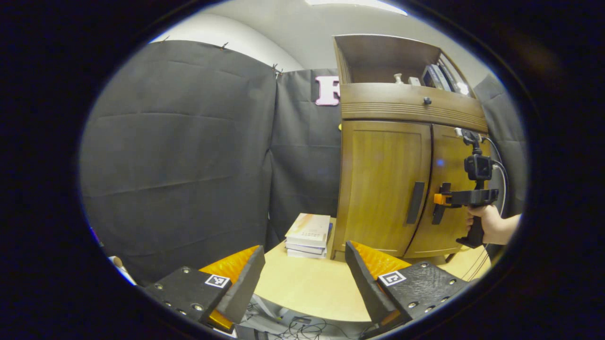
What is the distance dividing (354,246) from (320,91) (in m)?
1.365

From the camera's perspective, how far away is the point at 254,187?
104.3cm

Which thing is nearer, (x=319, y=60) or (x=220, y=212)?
(x=220, y=212)

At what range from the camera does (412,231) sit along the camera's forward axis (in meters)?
0.428

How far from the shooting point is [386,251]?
0.481 meters

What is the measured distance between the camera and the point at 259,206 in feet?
3.534

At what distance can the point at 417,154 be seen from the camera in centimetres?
40.3

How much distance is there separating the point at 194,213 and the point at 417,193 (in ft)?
3.518

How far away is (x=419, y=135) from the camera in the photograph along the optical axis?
1.275ft

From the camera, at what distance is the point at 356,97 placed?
476mm

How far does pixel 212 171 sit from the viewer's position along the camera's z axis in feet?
2.604

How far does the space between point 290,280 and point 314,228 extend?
331 mm

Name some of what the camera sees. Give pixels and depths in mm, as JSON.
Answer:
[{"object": "shoe cabinet", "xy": [387, 188], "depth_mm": 463}]

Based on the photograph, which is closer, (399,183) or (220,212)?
(399,183)

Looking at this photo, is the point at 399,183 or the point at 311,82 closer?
the point at 399,183

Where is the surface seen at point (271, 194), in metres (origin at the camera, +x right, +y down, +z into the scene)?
(-0.259, 0.225, 1.216)

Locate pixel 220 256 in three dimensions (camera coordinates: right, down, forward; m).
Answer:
(-0.573, 0.687, 0.782)

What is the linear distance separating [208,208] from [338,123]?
115.9 cm
